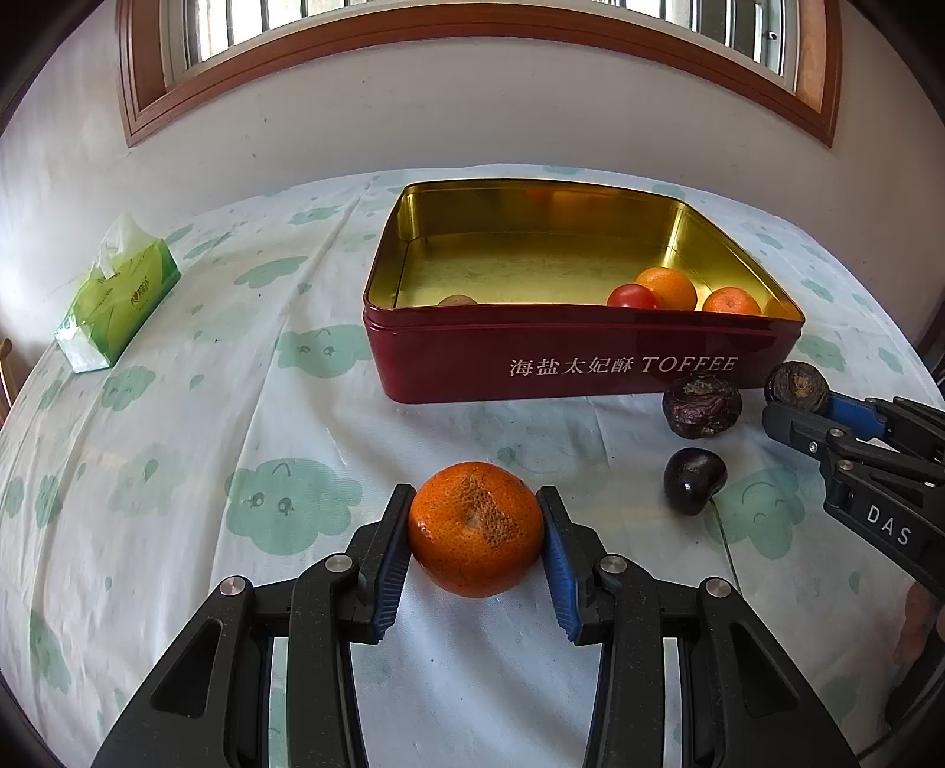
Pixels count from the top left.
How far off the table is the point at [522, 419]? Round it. 0 cm
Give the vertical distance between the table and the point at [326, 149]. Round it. 3 cm
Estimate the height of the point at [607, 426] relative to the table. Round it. 0 cm
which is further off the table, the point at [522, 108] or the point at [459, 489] the point at [522, 108]
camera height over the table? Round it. 13 cm
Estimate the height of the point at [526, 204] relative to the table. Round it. 3 cm
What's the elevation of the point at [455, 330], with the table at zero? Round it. 4 cm
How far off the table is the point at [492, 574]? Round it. 3 cm
